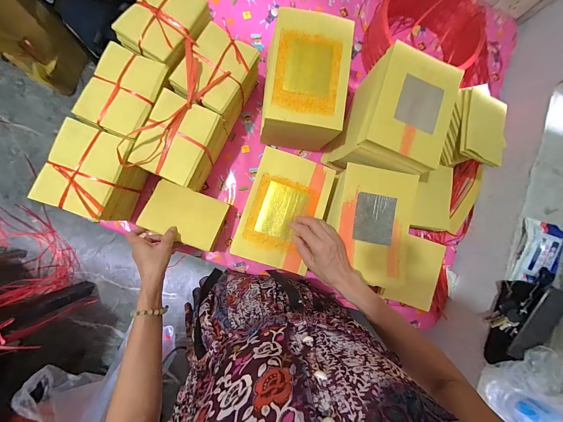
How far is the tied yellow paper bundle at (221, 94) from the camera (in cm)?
57.0
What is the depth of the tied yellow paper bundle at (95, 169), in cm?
50.8
